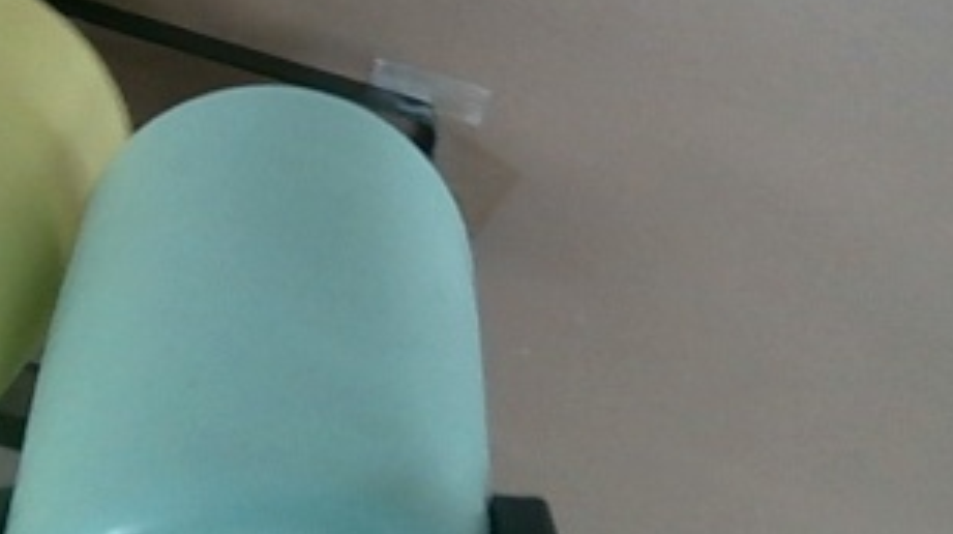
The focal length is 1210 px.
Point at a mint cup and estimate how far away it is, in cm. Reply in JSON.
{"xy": [252, 361], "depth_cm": 13.9}
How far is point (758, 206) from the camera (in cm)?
31.8
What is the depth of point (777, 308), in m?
0.33
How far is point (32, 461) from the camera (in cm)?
14.1
